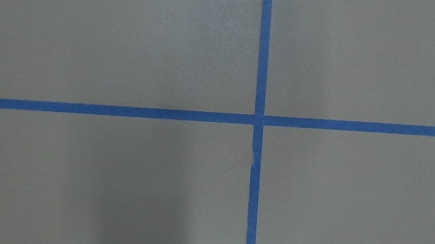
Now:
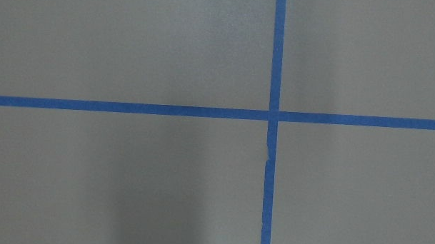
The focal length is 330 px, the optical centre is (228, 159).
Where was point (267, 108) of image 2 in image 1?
[252, 113]
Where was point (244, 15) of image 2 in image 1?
[230, 20]
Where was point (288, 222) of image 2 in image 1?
[273, 225]
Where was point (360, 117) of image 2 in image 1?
[343, 122]
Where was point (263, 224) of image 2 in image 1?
[248, 227]
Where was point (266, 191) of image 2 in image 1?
[252, 194]
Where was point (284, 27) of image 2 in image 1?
[270, 33]
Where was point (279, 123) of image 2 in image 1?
[265, 127]
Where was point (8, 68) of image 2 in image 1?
out of view
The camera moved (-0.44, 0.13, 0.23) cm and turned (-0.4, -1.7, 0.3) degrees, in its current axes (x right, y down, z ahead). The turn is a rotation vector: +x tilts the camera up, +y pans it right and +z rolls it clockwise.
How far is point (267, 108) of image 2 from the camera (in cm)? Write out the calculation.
Same point in image 1: (252, 113)
Lens distortion: small
With the camera's turn undone = (252, 113) rotated by (0.4, 1.7, -0.3) degrees = (262, 110)
Disparity in x = 262 - 267 = -5 px, too small to triangulate
Depth ≈ 33.1 cm
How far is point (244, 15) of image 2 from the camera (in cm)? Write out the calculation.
Same point in image 1: (230, 20)
Lens distortion: small
With the camera's turn undone = (230, 20) rotated by (0.4, 1.7, -0.3) degrees = (239, 17)
Disparity in x = 239 - 244 = -5 px, too small to triangulate
Depth ≈ 32.9 cm
